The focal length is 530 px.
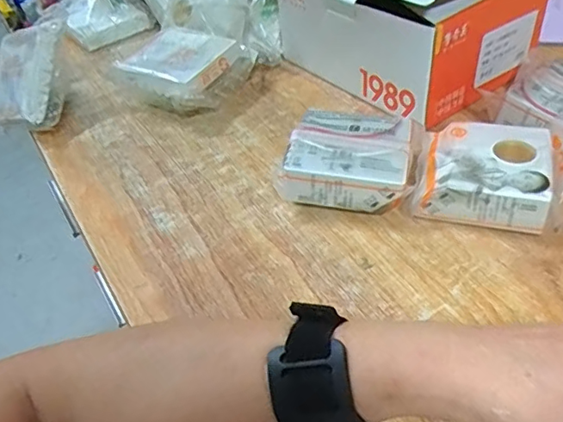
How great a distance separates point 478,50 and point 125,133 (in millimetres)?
328

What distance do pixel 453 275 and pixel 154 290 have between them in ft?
0.657

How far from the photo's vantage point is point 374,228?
386mm

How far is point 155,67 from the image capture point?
50.4 cm

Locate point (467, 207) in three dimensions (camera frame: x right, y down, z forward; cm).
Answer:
(12.9, -0.2, 36.9)

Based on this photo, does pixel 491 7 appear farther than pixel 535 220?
Yes

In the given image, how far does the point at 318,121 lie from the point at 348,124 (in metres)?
0.023

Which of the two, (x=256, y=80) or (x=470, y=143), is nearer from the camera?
(x=470, y=143)

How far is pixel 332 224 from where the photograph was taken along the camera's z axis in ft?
1.289

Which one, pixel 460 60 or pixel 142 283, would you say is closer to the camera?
pixel 142 283

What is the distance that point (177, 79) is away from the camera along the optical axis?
1.545 feet

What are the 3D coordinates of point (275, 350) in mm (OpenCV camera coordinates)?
(-3, 63, 240)

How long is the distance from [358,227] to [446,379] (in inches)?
7.30

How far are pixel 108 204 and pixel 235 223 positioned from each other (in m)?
0.107

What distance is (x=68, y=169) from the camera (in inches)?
18.47

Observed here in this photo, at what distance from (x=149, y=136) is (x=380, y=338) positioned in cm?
34.3

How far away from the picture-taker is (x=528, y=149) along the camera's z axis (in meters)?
0.374

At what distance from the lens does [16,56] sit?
51.5 centimetres

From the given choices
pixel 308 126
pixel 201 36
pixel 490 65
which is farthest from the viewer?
pixel 201 36

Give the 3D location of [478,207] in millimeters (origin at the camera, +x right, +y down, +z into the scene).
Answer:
(135, -3, 364)

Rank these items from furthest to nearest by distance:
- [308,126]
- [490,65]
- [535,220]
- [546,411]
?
[490,65]
[308,126]
[535,220]
[546,411]

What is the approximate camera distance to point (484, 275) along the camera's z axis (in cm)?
34.5

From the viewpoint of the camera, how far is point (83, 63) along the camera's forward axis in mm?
614
